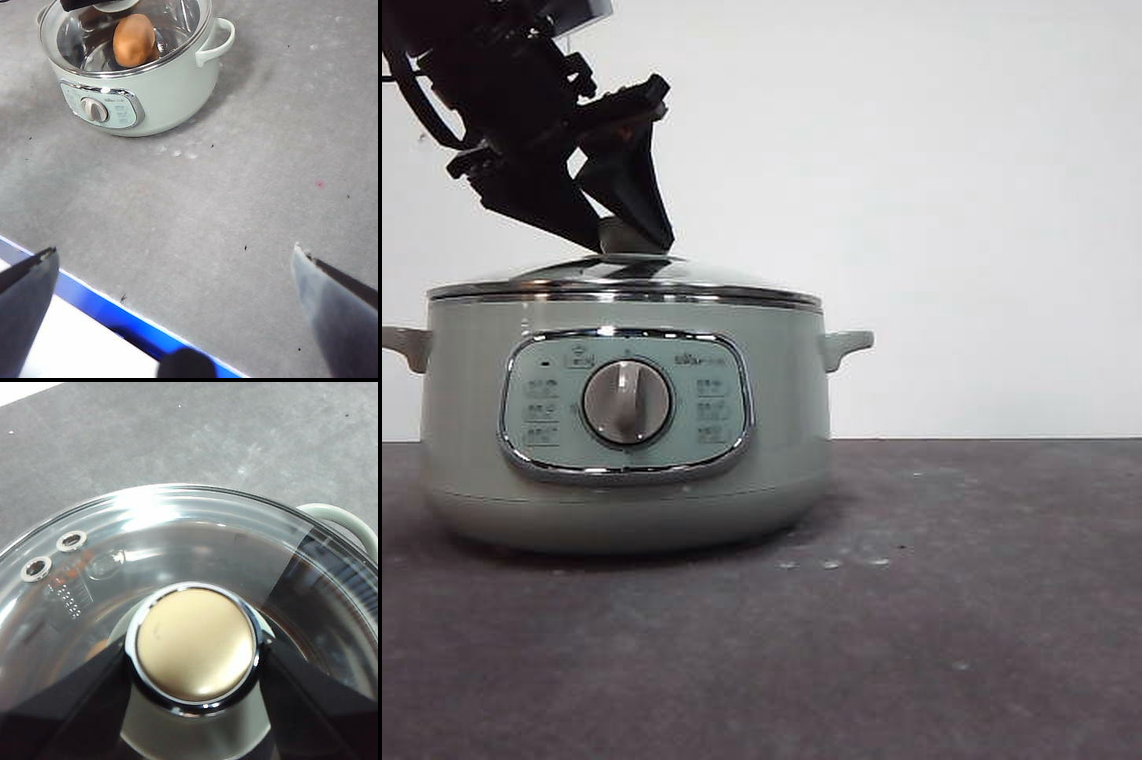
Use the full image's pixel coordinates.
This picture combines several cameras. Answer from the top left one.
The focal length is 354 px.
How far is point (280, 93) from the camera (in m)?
0.554
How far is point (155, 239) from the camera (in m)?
0.463
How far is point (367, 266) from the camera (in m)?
0.408
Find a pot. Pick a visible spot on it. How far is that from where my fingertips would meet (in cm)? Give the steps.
Where the fingertips would meet: pixel (181, 256), depth ≈ 13.4 cm
Pot: pixel (140, 90), depth ≈ 44.9 cm
Ahead = object depth - fingertip depth = 44.9 - 13.4 = 31.5 cm
Right of the fingertips ≈ -5.2 cm
Down from the fingertips ≈ -15.0 cm
Straight-line distance = √(ahead² + right² + down²) = √(31.5² + (-5.2)² + (-15.0)²) = 35.3 cm
